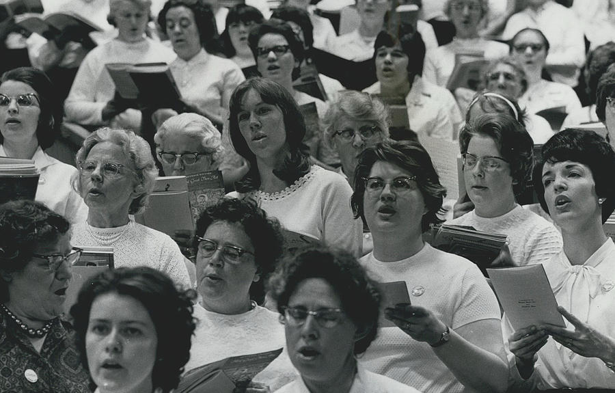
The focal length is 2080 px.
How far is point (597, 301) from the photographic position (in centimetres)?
598

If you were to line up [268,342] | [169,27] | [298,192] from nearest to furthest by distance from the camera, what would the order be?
1. [268,342]
2. [298,192]
3. [169,27]

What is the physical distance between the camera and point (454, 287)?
584cm

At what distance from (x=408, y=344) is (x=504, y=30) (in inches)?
331

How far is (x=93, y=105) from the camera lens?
35.0 feet

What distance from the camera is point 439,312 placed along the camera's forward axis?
5.82 m

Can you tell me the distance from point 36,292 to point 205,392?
683 mm

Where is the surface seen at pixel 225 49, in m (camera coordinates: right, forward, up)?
(-0.48, 12.12, 0.86)

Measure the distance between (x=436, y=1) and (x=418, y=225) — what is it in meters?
7.87

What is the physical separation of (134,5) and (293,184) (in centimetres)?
418

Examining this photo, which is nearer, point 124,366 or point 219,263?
point 124,366

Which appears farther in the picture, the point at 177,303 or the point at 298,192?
the point at 298,192

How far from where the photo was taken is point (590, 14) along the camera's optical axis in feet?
46.5

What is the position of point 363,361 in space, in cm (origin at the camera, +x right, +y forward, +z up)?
(16, 584, -46)

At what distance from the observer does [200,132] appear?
8.18 meters

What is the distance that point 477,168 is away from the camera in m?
7.27

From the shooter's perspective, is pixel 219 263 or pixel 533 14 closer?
pixel 219 263

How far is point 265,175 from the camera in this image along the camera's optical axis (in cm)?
746

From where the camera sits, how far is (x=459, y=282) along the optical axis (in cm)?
586

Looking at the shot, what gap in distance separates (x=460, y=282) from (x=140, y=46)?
584 cm

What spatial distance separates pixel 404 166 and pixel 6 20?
21.9ft

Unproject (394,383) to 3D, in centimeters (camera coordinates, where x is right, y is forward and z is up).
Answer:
(21, 502, -45)

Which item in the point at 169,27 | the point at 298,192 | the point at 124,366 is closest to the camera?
the point at 124,366
